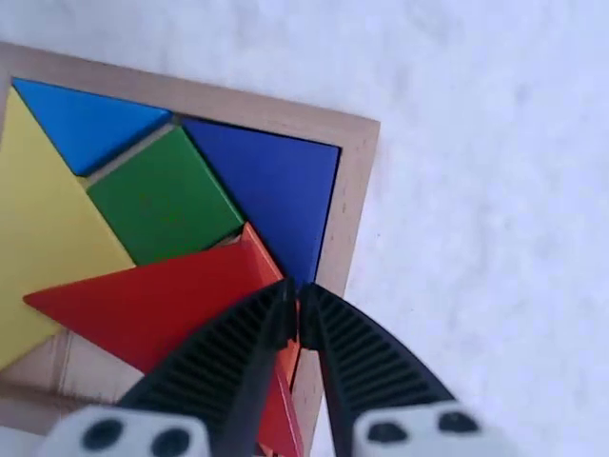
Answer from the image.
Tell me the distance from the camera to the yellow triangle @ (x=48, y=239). 13.0 cm
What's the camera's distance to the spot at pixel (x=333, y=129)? 12.7 cm
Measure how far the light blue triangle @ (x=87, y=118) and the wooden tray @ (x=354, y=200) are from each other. 8.3 cm
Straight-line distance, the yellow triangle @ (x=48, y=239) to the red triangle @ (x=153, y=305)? 4.0 cm
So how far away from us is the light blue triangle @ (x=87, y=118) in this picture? 12.7 cm
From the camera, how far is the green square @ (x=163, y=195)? 12.8 cm
